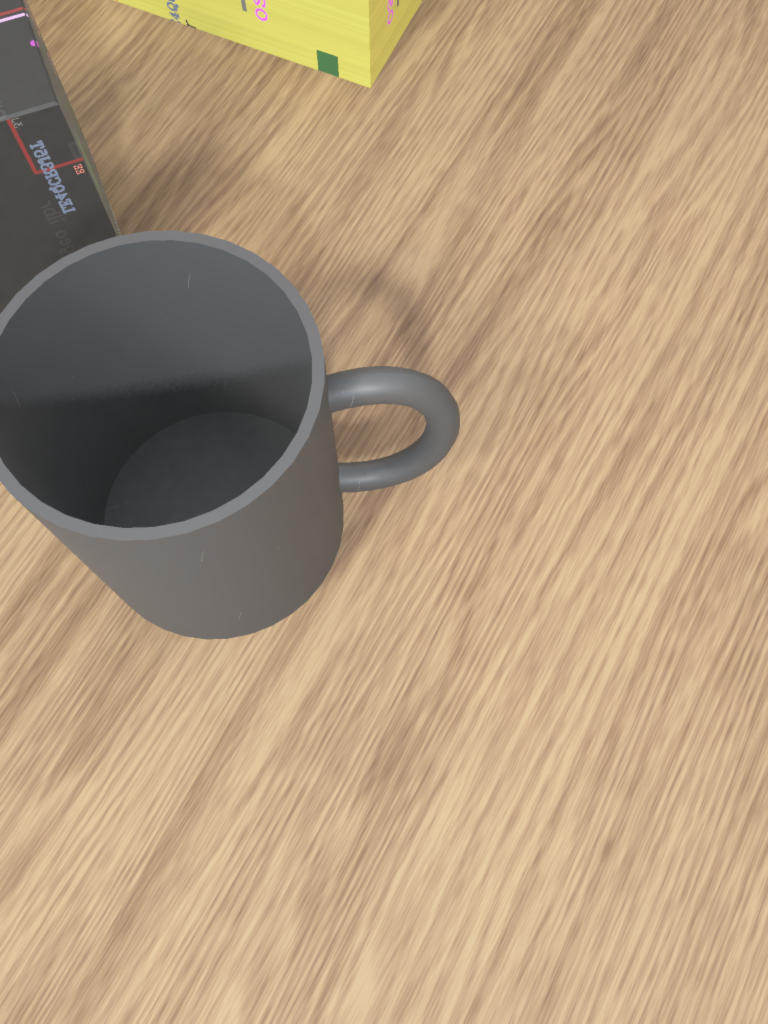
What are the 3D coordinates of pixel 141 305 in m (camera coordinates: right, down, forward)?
(-0.069, -0.058, 0.252)

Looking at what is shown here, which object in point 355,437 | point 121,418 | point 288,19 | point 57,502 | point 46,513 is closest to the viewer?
point 46,513

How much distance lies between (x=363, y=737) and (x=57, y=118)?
0.683ft

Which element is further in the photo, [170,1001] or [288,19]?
[288,19]

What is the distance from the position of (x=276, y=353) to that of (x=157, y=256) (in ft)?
0.148

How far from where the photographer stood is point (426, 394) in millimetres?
234

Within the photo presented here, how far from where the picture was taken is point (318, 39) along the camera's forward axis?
36.4cm

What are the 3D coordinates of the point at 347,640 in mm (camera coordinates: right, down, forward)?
(-12, 42, 292)

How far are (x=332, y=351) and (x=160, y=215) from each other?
9.3 centimetres

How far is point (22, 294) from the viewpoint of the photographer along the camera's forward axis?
22.2 cm

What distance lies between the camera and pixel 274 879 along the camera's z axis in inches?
10.48

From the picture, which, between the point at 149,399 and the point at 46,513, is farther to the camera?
the point at 149,399

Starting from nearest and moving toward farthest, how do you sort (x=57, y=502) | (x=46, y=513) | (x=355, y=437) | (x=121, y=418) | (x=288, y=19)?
(x=46, y=513) < (x=57, y=502) < (x=121, y=418) < (x=355, y=437) < (x=288, y=19)

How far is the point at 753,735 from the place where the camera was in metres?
0.281

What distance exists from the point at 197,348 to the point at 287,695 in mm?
113

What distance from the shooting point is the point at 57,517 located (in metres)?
0.201

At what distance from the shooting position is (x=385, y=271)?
1.126 ft

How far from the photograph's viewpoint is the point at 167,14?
387 millimetres

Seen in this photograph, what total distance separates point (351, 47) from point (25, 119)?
6.13 inches

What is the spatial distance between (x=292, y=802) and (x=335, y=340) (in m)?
0.165

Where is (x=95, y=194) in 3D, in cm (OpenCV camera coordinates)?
(-9.5, -10.4, 29.2)

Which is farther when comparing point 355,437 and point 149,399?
point 355,437

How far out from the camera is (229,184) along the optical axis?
35.8 cm
